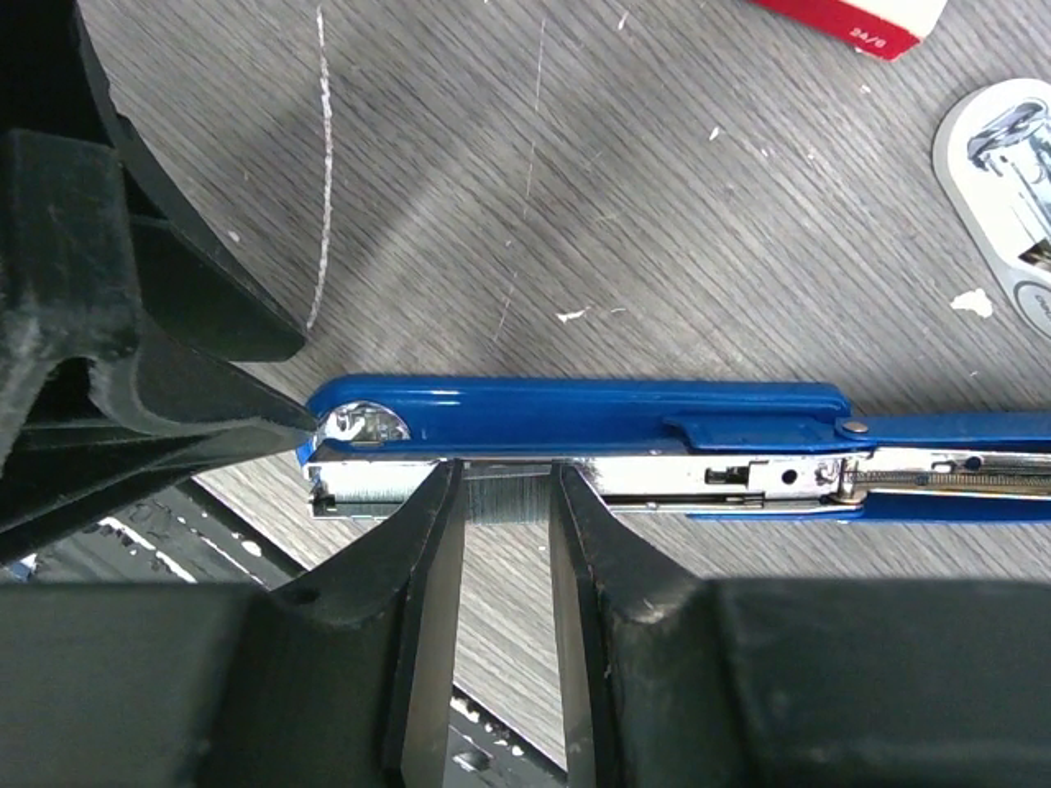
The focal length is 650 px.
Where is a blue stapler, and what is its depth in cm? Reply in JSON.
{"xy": [698, 450], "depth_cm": 15.7}
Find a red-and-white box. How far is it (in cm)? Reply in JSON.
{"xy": [884, 28], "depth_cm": 13.9}
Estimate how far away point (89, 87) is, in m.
0.088
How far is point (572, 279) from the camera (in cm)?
17.3
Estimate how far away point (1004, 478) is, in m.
0.161
